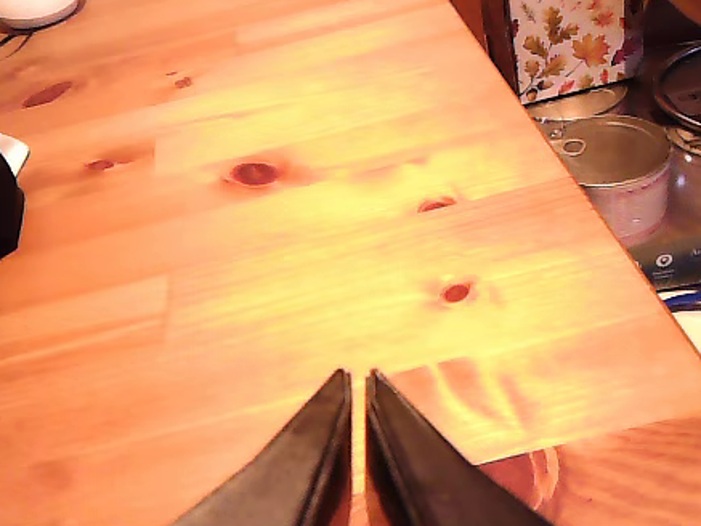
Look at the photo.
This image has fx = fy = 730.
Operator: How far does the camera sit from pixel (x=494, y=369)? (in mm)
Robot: 287 mm
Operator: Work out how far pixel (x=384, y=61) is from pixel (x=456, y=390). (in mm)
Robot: 289 mm
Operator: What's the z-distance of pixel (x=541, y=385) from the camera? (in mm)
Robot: 278 mm
